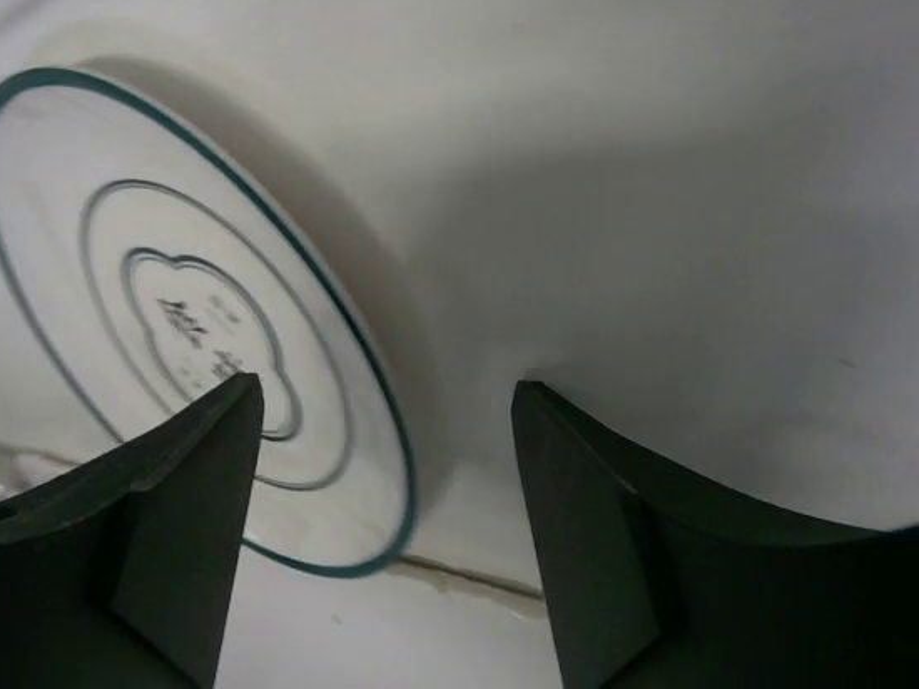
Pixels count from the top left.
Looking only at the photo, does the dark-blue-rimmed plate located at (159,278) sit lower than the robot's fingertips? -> no
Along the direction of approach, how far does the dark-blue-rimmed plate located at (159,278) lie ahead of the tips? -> about 6.1 cm
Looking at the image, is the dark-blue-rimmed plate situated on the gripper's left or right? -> left
